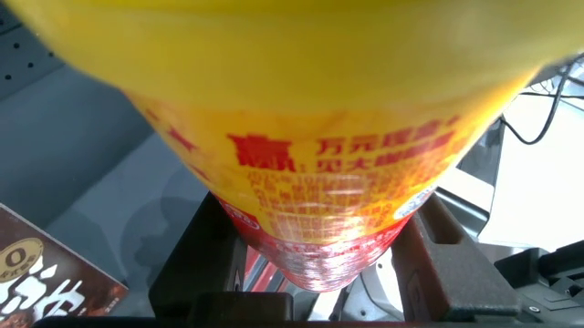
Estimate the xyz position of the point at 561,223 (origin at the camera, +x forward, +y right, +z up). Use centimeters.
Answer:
(44.5, 40.4, -8.3)

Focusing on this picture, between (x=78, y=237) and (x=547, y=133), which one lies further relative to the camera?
(x=547, y=133)

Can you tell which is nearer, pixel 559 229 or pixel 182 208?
pixel 182 208

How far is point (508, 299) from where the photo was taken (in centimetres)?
6.6

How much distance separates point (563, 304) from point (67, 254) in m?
0.392

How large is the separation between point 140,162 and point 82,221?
0.232 ft

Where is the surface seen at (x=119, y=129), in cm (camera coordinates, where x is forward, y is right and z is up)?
(31.0, -17.6, 3.9)

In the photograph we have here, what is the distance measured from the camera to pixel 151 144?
0.306 m

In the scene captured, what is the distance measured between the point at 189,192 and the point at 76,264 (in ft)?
0.436

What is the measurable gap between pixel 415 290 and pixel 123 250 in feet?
0.775

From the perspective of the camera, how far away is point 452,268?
2.88 inches

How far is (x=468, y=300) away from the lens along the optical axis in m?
0.066

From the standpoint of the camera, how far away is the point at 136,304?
22.2cm

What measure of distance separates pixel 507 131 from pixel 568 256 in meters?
0.324

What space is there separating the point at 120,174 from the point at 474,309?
0.966ft

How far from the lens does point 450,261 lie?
0.245ft

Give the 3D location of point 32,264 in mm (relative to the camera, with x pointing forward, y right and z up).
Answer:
(124, -107, -40)

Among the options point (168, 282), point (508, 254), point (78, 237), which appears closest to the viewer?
point (168, 282)

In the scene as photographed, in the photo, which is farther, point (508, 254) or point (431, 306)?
point (508, 254)

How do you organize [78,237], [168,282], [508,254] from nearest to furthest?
1. [168,282]
2. [78,237]
3. [508,254]

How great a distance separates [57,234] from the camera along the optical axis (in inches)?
9.49

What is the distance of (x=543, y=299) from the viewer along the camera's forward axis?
0.282 meters

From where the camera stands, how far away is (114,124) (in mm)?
313
